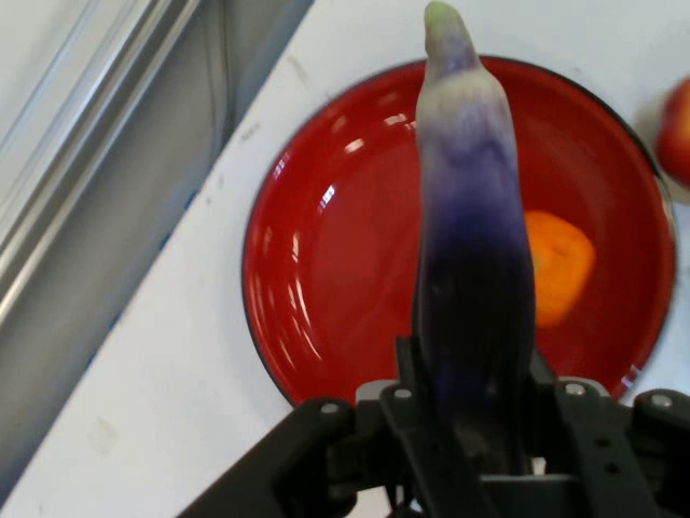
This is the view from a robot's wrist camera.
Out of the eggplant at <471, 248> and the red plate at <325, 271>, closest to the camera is the eggplant.
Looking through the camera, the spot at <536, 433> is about 0.147m away.
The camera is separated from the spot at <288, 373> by 0.395m.
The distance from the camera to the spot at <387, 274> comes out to 0.408m.
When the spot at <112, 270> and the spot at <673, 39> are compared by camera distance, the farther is the spot at <112, 270>.
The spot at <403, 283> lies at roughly 0.405m from the camera.
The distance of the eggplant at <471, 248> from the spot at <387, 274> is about 0.266m.
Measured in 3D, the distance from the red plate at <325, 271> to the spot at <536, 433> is 0.279m.
